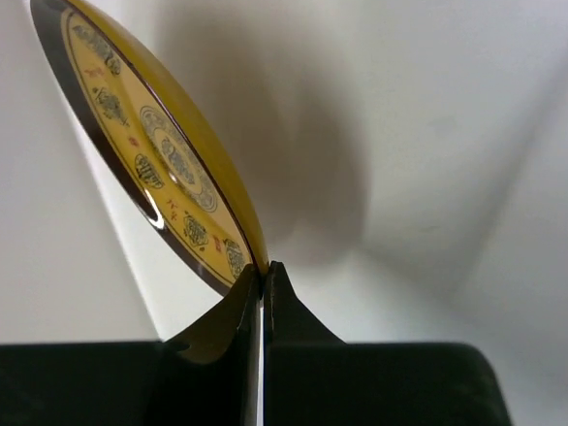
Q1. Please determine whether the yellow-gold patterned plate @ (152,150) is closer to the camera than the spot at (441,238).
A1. no

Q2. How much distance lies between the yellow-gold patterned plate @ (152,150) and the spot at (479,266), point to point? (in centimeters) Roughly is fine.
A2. About 15 centimeters.

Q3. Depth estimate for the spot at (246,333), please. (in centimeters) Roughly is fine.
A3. It's 8 centimeters away.

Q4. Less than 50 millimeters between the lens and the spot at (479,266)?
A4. no

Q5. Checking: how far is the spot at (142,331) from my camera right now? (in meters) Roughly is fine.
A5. It's roughly 0.69 meters from the lens.

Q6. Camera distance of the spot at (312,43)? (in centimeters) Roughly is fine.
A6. Looks like 14 centimeters.

